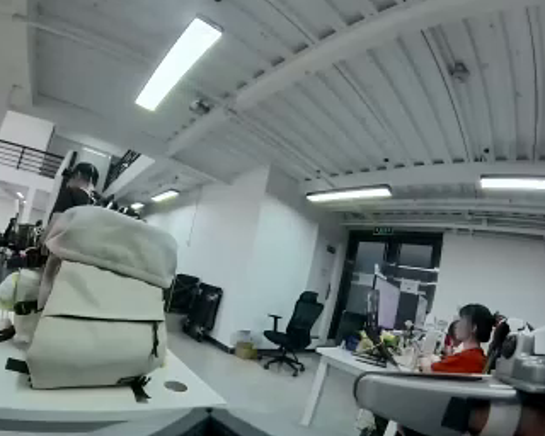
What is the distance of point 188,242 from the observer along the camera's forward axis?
15.418ft

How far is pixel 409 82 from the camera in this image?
7.056 feet

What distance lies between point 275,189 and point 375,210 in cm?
200.3

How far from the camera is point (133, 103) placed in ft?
9.340

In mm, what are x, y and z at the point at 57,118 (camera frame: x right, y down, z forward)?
(-2622, -1485, 2623)

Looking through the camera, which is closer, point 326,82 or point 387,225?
point 326,82

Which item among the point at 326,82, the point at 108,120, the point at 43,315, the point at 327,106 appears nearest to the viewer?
the point at 43,315

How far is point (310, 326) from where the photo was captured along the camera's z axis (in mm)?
3461

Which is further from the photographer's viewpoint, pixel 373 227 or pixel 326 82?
pixel 373 227

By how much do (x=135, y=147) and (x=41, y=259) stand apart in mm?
3475

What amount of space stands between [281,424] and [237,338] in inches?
145.44

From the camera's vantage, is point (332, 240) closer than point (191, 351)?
No

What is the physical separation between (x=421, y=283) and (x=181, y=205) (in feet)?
16.371

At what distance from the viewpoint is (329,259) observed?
5.245 m

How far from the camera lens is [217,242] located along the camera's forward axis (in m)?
4.187

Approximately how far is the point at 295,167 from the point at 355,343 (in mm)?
2949

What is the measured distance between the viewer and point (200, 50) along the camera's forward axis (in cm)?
163.0

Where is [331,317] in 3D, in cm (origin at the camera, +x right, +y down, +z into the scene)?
(131.9, 204.8, 527.6)

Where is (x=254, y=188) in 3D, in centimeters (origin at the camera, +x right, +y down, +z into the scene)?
(-26.9, -46.5, 409.9)

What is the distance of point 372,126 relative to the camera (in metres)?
2.873

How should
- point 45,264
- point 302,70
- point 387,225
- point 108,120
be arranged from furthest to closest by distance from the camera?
1. point 387,225
2. point 108,120
3. point 302,70
4. point 45,264

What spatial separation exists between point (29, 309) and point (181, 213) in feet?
16.460

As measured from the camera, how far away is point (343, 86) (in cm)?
238.3
